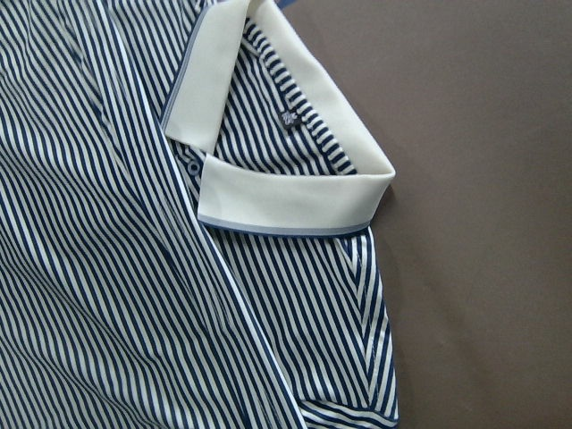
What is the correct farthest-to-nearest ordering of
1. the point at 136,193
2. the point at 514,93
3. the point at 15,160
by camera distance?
1. the point at 15,160
2. the point at 136,193
3. the point at 514,93

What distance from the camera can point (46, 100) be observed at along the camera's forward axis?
32.5cm

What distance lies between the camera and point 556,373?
9.47 inches

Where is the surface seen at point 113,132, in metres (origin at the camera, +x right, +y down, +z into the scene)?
(-0.127, -0.059, 0.304)

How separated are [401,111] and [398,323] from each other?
13.7cm

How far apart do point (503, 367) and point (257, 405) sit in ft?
0.504

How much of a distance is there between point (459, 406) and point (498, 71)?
20.8 centimetres

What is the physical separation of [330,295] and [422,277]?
0.194 ft

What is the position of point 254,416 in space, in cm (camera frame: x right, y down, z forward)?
(-2.1, 13.3, 26.9)

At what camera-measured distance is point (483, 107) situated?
10.20 inches

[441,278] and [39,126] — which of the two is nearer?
[441,278]

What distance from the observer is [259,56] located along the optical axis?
0.282 metres

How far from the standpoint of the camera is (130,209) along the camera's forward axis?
297 mm

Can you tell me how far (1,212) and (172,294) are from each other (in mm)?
158

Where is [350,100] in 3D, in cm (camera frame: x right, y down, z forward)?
(4.3, -7.6, 27.7)

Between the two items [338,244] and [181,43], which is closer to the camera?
[338,244]

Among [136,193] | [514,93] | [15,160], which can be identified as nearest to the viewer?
[514,93]

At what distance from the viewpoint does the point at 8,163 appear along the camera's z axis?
1.063 ft

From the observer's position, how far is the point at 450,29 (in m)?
0.266

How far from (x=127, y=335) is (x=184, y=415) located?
0.067 metres

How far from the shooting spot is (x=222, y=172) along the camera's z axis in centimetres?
28.4

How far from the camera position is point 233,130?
29.2 centimetres

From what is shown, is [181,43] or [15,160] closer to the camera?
[181,43]
